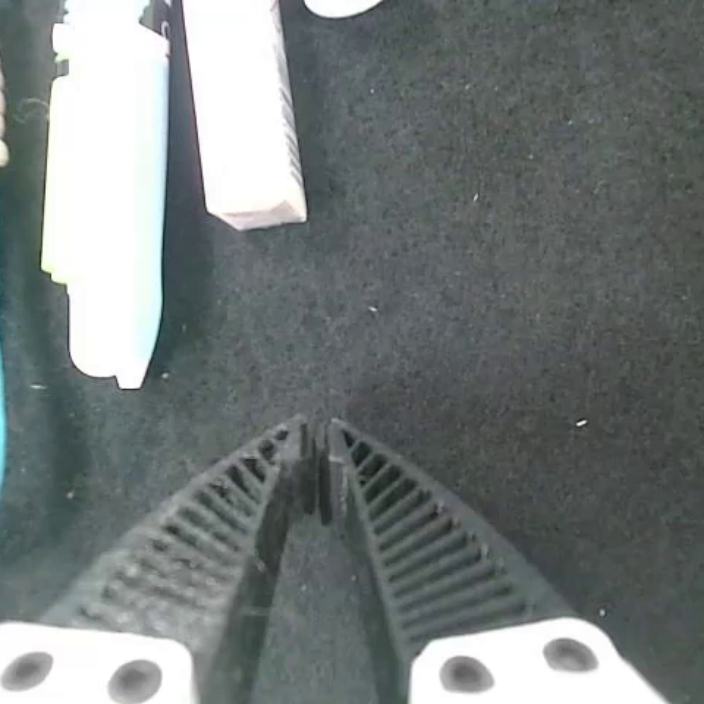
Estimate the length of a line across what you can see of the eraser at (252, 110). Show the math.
Real size ~ 2.0 cm
Endpoints: (195, 118), (293, 105)
Size in pixels = sqrt((293 - 195)**2 + (118 - 105)**2) = 99 px
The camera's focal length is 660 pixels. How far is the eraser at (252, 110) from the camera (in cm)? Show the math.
Depth = focal length * real size / size in pixels = 660 * 2.0 / 99 = 13.3 cm
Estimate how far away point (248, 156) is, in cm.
13.5
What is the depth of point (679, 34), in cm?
13.9
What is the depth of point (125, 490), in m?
0.147
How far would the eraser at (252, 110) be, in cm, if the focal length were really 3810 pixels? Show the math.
Depth = focal length * real size / size in pixels = 3810 * 2.0 / 99 = 77.0 cm
